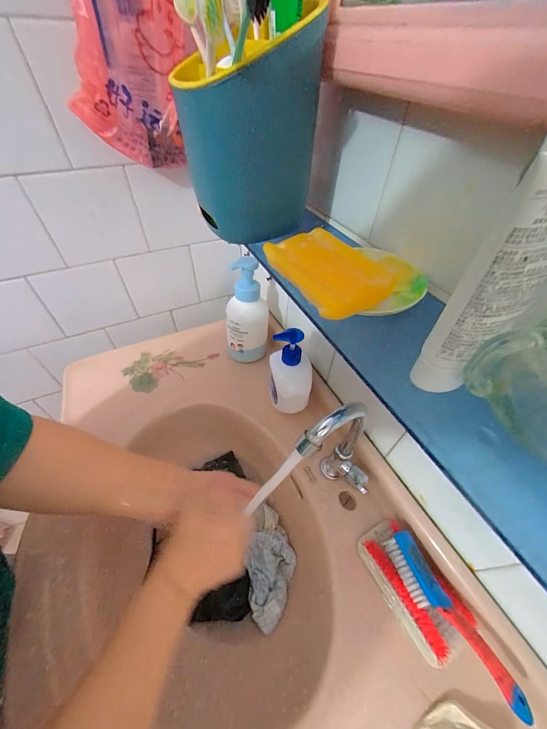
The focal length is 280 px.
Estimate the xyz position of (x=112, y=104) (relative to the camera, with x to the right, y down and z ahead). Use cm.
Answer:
(-21.0, -34.0, 36.3)

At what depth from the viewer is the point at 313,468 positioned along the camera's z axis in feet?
1.428

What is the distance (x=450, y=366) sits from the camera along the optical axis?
16.0 cm

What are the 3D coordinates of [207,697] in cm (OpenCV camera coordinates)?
(-7.3, 36.7, 30.6)

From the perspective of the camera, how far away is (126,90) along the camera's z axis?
1.163 feet

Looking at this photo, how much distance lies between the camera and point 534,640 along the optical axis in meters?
0.292

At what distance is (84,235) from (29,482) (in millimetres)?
416

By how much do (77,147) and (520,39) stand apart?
515mm

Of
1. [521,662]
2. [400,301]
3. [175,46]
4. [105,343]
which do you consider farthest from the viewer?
[105,343]

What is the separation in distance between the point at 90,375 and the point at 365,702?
62.5 cm

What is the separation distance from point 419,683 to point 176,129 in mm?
749

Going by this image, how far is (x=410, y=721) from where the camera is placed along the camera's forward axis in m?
0.274

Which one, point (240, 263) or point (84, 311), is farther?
point (84, 311)

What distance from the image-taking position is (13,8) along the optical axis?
0.306 meters

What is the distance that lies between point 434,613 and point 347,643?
10.2 centimetres

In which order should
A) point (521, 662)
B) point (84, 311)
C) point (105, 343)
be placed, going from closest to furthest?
point (521, 662), point (84, 311), point (105, 343)

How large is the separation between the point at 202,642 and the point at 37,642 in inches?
7.36

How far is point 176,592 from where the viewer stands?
0.893 ft

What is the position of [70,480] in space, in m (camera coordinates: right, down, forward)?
(-0.219, 0.125, 0.300)

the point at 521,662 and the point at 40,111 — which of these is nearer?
the point at 521,662

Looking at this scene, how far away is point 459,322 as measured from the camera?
138mm

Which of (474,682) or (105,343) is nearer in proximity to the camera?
(474,682)

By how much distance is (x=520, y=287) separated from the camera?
122 mm
